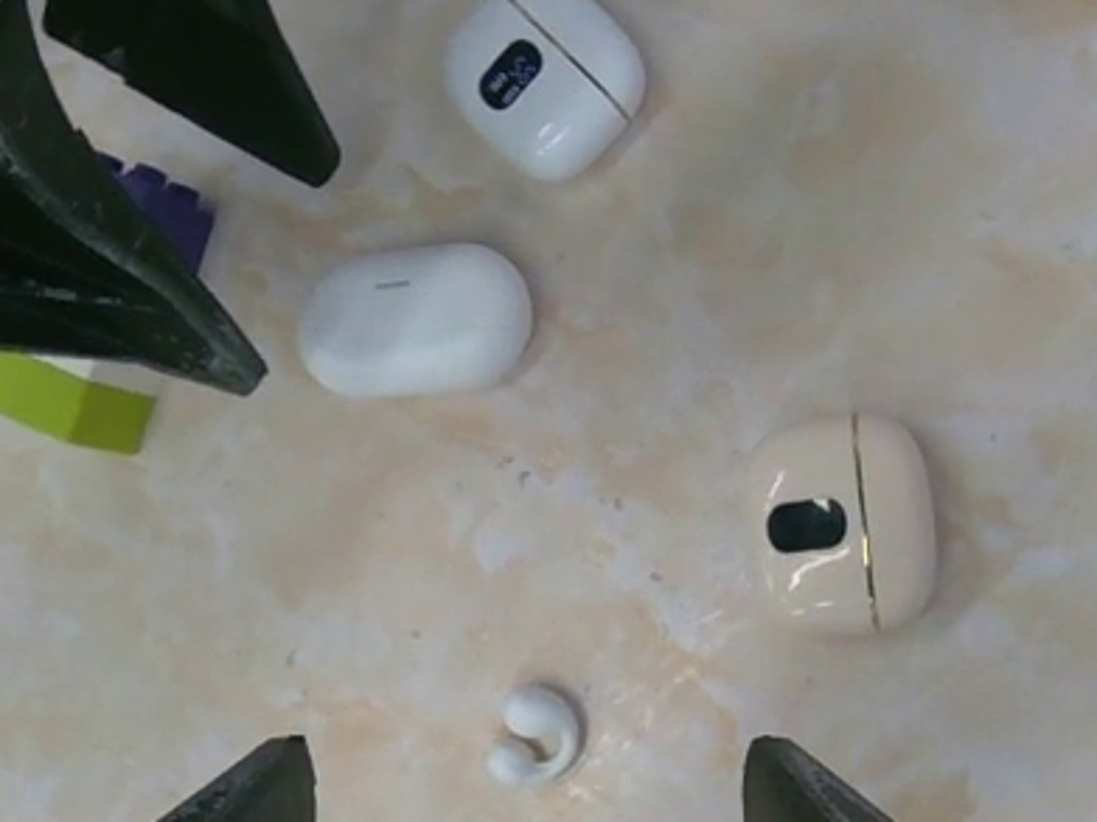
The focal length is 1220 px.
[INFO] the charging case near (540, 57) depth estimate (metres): 0.313
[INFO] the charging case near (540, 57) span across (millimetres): 52
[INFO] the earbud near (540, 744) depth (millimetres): 331
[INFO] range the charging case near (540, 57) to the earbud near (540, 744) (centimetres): 18.1
